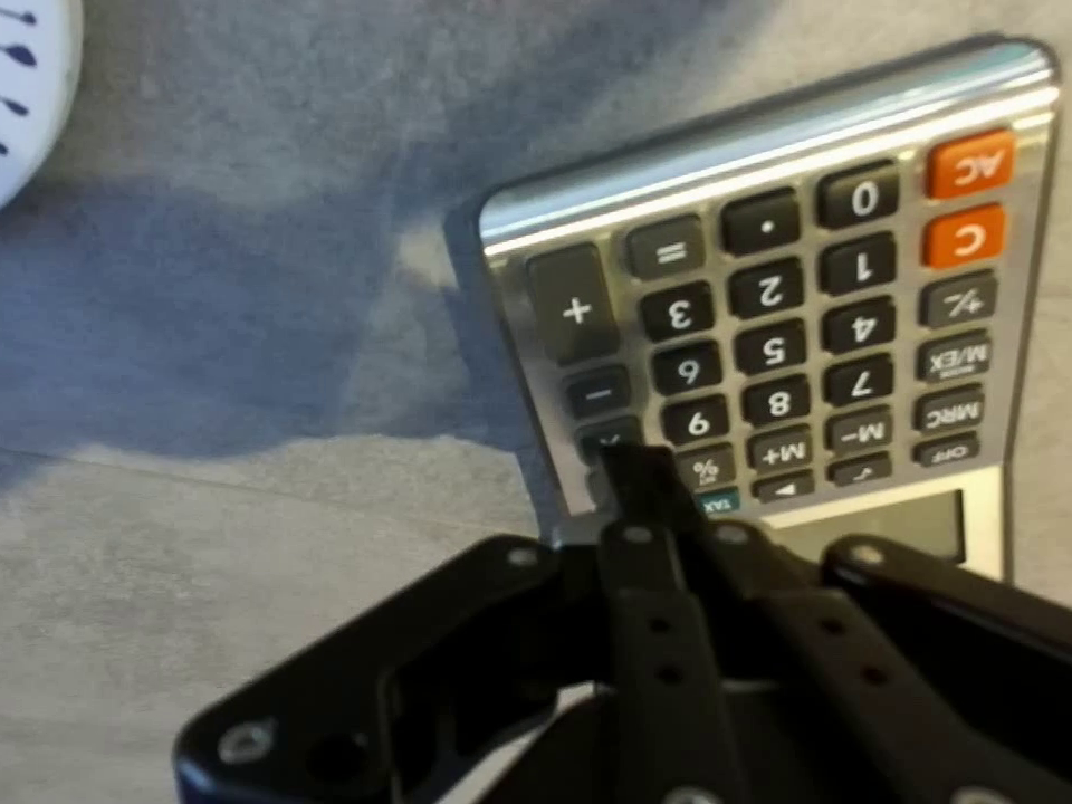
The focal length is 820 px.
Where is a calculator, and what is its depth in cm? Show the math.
Position in the image: (779, 350)
Edge pixels: (483, 250), (1031, 310)
Apparent size = sqrt((1031 - 483)^2 + (310 - 250)^2) = 551 px
Physical size: about 10.9 cm
Depth = focal length * physical size / apparent size = 820 * 10.9 / 551 = 16.2 cm
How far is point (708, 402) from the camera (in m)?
0.17
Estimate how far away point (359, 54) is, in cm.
13.6
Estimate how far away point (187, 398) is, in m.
0.18
